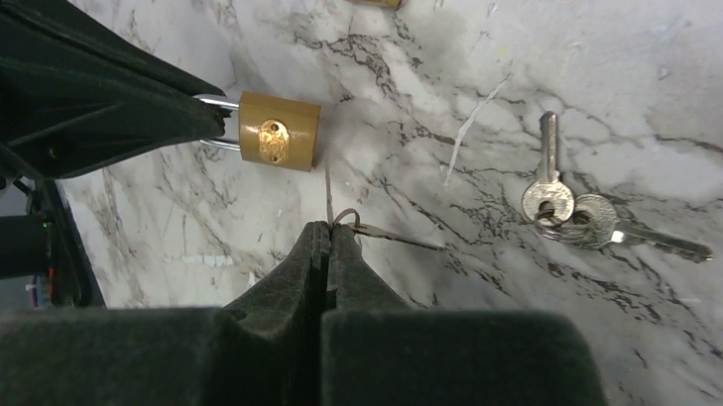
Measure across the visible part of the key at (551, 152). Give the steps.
Real size ≈ 2.7 cm
Endpoints: (548, 202), (554, 113)
Size in pixels = √((554 − 548)² + (202 − 113)²) = 89 px
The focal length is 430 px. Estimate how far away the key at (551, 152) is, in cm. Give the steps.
Depth = focal length × real size ÷ size in pixels = 430 × 2.7 ÷ 89 = 13.0 cm
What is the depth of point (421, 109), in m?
0.160
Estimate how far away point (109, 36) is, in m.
0.158
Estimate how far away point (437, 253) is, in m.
0.155
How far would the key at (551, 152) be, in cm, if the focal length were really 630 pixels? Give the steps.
Depth = focal length × real size ÷ size in pixels = 630 × 2.7 ÷ 89 = 19.1 cm
